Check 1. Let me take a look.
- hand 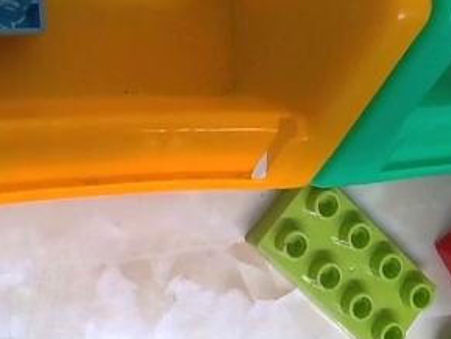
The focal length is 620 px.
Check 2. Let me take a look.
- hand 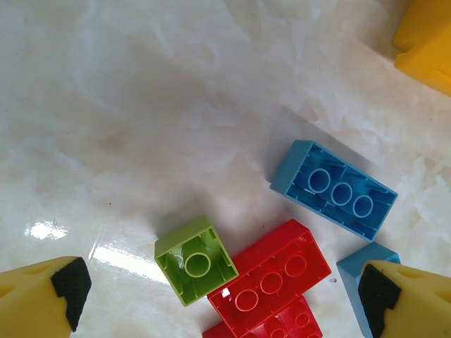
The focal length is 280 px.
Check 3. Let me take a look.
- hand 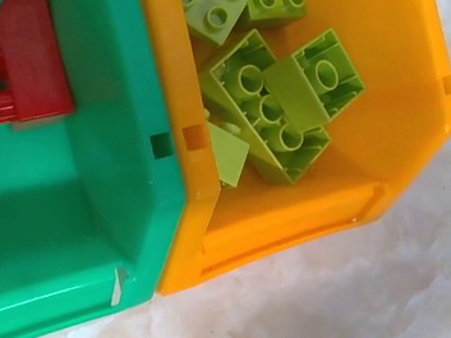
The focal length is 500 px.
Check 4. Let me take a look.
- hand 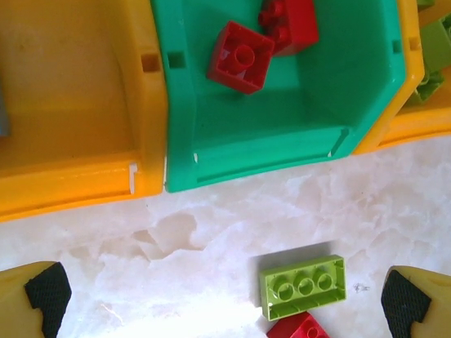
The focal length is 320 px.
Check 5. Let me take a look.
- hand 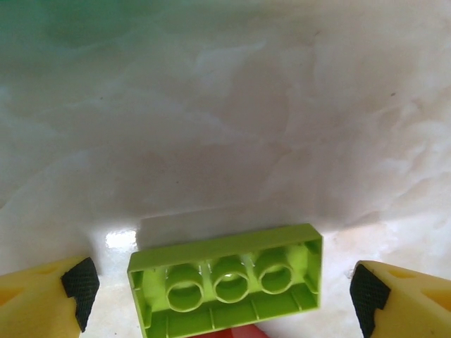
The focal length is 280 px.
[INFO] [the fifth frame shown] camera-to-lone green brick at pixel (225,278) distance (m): 0.100
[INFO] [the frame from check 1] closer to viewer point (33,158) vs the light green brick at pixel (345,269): point (33,158)
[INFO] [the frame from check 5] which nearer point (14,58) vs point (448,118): point (14,58)
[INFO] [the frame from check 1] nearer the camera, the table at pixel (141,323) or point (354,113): point (354,113)
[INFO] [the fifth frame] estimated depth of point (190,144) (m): 0.089
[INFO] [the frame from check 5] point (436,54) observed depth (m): 0.094
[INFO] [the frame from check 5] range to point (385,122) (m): 0.099
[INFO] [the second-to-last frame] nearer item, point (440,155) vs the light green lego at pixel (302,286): light green lego at pixel (302,286)
